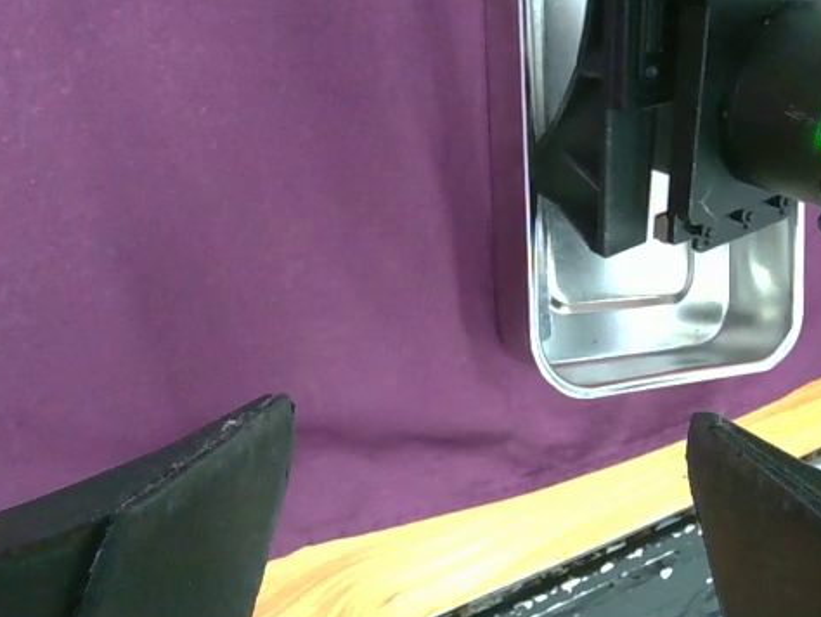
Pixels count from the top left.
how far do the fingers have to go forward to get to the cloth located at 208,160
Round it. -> 0.13 m in the pointing direction.
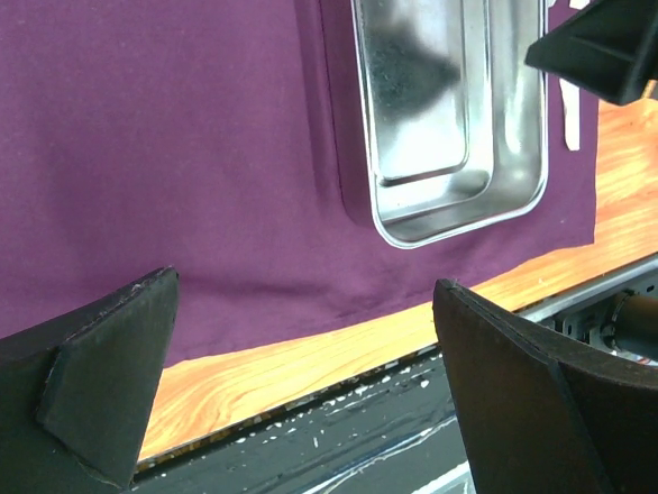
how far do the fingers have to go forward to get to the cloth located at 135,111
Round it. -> 0.11 m in the pointing direction.
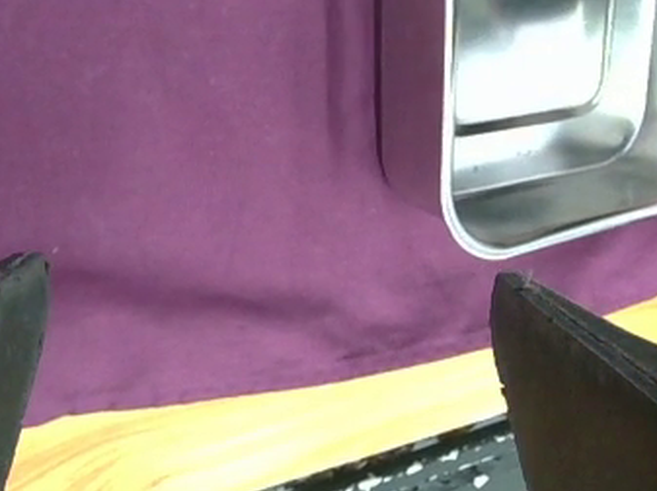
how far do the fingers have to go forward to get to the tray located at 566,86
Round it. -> 0.16 m in the pointing direction.
